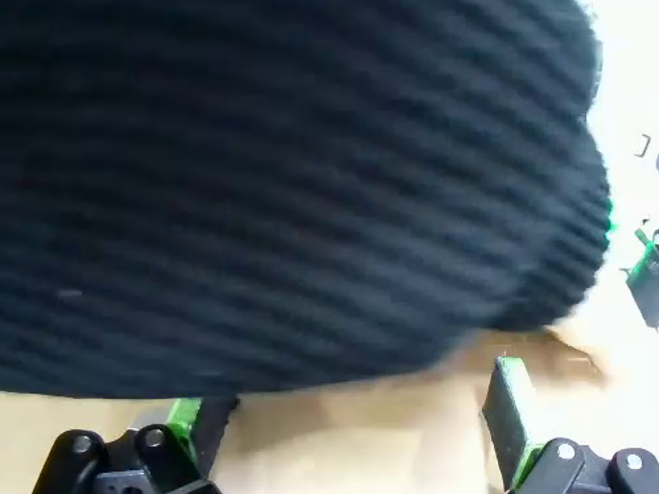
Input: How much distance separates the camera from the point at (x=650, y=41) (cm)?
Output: Looks like 43.2 cm.
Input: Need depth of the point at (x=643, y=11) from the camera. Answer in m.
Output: The point at (x=643, y=11) sits about 0.418 m away.
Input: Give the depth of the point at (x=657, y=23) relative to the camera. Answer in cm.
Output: Its depth is about 41.4 cm.
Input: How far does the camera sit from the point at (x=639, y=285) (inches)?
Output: Its depth is about 19.4 in.
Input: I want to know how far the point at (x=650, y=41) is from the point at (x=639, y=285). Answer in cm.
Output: I get 29.3 cm.
